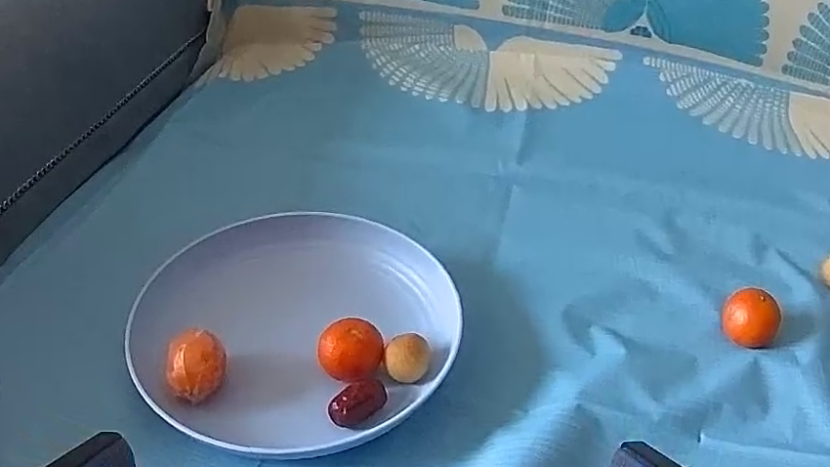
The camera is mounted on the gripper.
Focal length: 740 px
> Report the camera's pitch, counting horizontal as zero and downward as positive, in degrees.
Approximately 39°.
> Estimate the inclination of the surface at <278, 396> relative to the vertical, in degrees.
Approximately 88°.
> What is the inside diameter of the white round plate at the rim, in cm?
Approximately 18.4 centimeters.
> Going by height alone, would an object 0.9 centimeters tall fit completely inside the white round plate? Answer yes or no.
Yes.
